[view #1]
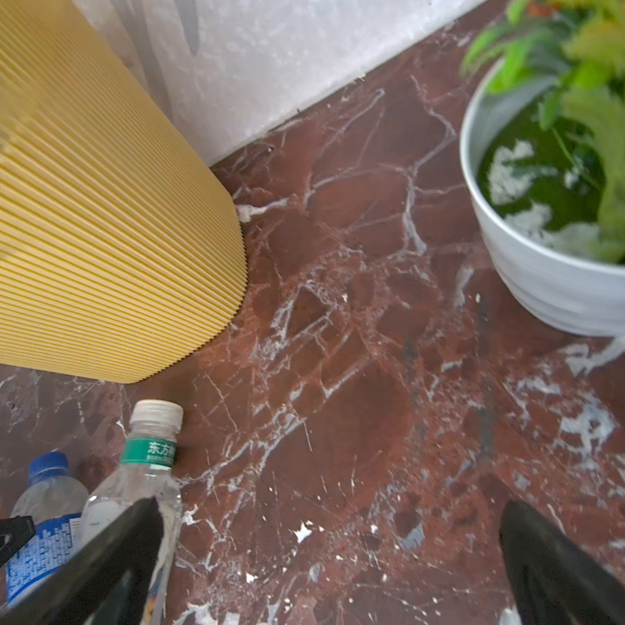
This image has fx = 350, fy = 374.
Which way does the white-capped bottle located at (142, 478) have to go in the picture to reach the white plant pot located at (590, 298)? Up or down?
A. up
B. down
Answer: A. up
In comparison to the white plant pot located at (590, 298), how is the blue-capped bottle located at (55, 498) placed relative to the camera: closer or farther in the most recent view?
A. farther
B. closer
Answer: A. farther
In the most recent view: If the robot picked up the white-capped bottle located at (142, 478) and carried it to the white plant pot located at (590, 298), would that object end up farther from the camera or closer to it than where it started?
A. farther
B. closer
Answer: B. closer
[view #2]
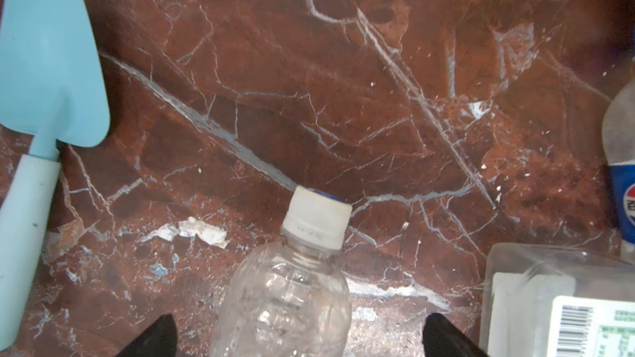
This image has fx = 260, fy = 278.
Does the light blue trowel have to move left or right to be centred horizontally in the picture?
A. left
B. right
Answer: B. right
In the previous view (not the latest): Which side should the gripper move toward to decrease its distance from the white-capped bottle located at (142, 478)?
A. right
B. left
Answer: B. left
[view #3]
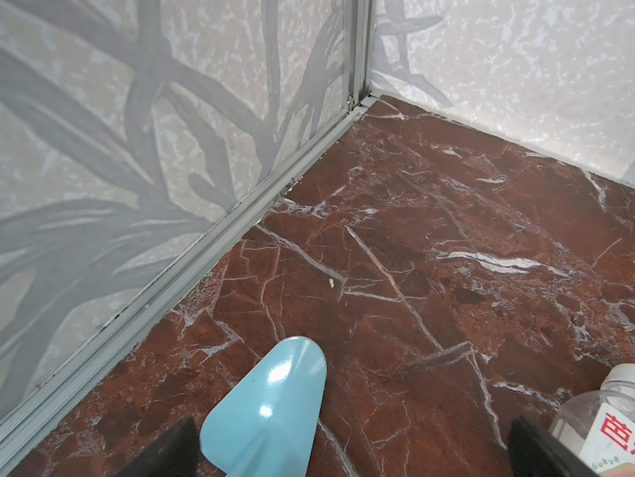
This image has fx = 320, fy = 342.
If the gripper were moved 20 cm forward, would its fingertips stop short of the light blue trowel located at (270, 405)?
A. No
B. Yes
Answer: A. No
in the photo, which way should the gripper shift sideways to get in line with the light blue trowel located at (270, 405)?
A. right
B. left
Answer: B. left
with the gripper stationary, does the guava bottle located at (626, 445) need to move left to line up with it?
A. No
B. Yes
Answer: B. Yes
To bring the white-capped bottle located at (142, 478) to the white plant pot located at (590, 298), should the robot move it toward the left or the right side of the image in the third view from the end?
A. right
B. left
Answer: A. right
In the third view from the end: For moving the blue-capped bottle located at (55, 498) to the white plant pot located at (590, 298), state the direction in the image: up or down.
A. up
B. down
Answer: A. up
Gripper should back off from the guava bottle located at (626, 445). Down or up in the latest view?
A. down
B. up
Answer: B. up
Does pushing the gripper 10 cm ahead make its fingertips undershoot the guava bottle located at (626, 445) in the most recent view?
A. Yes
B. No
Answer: B. No
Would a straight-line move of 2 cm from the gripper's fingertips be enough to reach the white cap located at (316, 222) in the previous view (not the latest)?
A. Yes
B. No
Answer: B. No
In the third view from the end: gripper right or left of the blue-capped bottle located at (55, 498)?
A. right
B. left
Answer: A. right
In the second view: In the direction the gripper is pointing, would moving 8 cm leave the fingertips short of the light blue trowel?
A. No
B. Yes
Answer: B. Yes
